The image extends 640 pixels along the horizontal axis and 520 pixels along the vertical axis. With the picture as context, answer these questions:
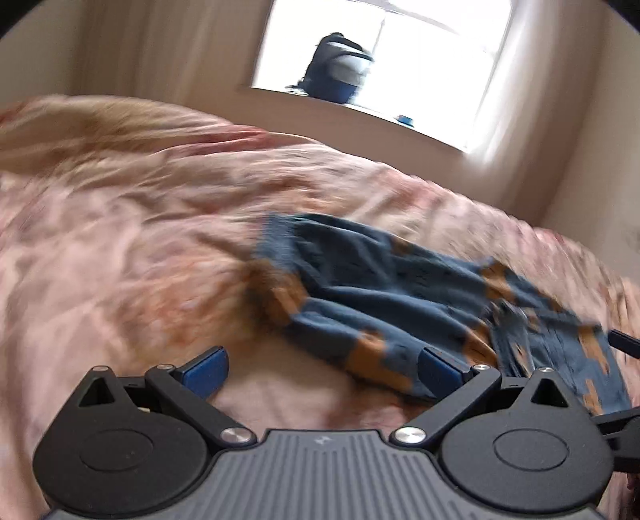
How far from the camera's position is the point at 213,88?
4.504ft

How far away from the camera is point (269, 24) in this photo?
1.159m

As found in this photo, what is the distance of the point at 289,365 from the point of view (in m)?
0.148

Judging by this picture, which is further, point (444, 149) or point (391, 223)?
point (444, 149)

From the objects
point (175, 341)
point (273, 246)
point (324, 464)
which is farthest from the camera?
point (273, 246)

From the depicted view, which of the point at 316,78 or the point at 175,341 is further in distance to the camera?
the point at 316,78

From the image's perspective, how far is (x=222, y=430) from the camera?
0.060m

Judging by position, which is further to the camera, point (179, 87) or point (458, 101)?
point (458, 101)

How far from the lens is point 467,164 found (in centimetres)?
141.5

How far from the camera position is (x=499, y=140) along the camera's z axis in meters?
1.235

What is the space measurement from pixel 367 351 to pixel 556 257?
0.459m

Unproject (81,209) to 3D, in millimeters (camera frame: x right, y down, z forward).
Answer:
(-220, -61, 196)

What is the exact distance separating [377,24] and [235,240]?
2384mm

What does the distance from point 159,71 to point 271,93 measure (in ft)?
2.359

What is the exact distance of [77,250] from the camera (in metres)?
0.162

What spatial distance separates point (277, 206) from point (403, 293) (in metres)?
0.148

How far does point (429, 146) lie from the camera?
1441 mm

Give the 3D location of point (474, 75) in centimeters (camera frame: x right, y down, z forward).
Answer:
(113.3, -151.7, 164.2)

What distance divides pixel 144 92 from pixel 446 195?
182.8 cm

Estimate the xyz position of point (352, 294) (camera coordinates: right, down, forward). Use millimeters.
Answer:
(19, 12, 196)

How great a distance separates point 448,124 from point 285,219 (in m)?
2.211

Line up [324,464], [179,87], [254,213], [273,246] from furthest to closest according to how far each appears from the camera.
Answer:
[179,87] > [254,213] > [273,246] > [324,464]

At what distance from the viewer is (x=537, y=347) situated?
0.683ft
